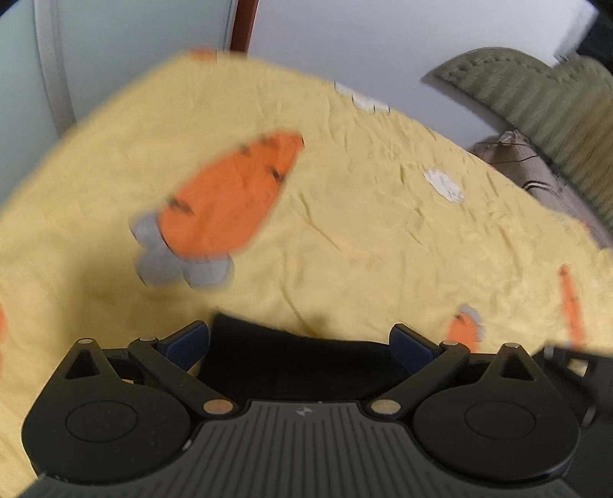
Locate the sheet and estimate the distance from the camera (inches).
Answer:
[345, 229], 10.8 inches
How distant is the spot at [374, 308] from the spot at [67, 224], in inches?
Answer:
11.3 inches
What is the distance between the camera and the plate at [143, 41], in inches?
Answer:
not in view
